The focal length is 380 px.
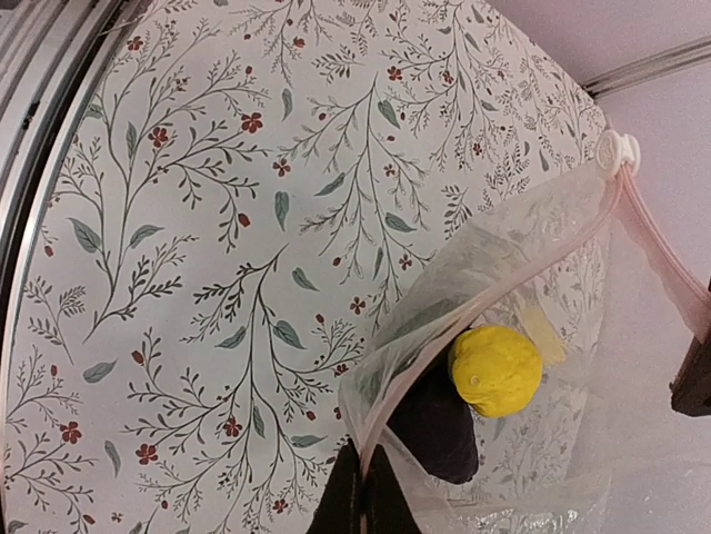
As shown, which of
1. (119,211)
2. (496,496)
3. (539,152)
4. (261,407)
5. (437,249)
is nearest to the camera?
(119,211)

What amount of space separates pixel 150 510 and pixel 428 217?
1.200 ft

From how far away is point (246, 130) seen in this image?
286mm

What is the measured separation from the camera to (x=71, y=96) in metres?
0.22

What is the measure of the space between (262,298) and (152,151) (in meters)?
0.14

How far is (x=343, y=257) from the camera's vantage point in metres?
0.32

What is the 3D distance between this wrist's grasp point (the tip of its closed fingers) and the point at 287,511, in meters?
0.26

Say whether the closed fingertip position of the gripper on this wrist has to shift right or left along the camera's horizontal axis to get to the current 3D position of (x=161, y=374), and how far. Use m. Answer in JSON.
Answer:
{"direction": "left", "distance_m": 0.147}

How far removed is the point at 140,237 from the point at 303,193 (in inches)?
5.35

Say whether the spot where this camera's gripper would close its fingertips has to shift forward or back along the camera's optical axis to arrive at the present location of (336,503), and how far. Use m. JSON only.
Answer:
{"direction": "back", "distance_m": 0.028}

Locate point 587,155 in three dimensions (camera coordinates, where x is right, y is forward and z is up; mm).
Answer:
(381, 530, 180)

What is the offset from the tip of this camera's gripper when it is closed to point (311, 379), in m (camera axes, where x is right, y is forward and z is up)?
(-0.039, 0.209, -0.043)

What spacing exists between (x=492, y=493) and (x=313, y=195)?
0.42 metres

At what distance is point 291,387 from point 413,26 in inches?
15.81

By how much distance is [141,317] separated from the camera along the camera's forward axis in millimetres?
244

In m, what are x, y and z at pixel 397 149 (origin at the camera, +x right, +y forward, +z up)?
(0.038, 0.352, 0.110)

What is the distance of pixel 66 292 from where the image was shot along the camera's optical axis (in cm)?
21.8

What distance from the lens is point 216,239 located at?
10.77 inches

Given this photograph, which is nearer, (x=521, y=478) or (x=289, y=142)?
(x=289, y=142)

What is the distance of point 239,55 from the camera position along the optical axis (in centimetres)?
28.5

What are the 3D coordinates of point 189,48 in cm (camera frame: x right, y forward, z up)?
(-14.3, 26.5, 18.3)

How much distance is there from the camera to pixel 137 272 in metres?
0.24

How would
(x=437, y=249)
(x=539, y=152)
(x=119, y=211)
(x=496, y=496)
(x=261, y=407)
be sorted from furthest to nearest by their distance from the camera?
1. (x=539, y=152)
2. (x=496, y=496)
3. (x=437, y=249)
4. (x=261, y=407)
5. (x=119, y=211)

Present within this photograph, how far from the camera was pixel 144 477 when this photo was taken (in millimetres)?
232

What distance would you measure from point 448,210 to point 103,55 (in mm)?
356

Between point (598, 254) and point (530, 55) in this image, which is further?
point (598, 254)

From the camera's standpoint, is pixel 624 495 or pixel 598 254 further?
pixel 598 254
